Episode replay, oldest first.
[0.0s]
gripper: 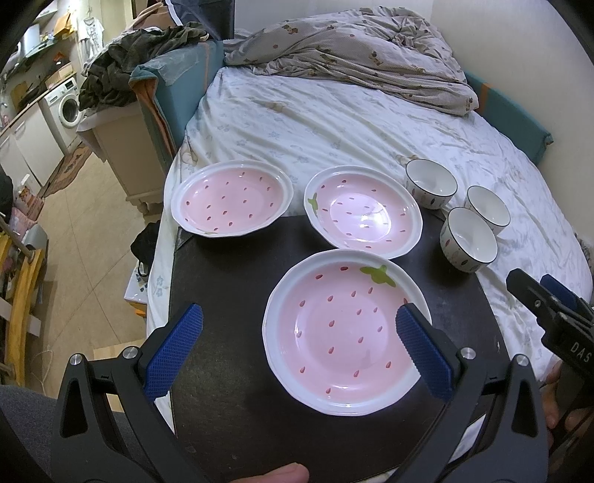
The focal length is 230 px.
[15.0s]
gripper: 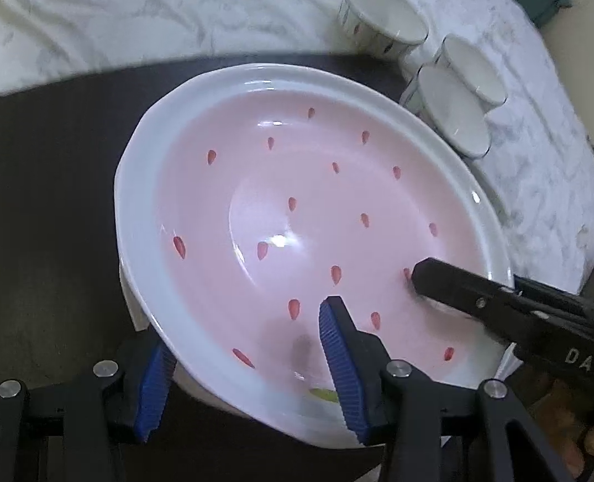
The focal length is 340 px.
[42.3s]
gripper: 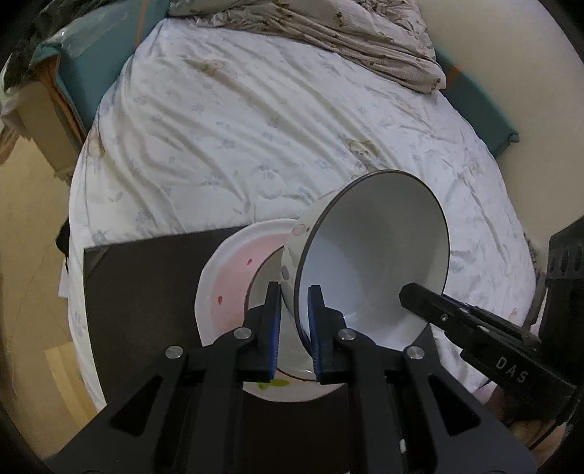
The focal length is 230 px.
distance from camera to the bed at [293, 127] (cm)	38
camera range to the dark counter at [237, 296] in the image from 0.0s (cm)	28
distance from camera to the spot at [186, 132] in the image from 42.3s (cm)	31
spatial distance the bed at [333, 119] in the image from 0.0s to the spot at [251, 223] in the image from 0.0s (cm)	41
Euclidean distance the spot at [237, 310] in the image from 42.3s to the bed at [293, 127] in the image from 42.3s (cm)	33
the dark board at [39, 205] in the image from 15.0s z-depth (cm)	18
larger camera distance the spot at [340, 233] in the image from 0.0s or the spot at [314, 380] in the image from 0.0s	spot at [340, 233] in the image from 0.0s
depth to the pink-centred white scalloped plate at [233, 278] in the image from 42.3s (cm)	23
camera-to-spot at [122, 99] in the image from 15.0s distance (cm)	23
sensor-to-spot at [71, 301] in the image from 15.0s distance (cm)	18
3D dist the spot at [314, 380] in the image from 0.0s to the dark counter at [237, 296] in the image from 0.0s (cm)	14
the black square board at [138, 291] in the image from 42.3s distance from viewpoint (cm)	21
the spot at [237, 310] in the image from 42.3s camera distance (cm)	22
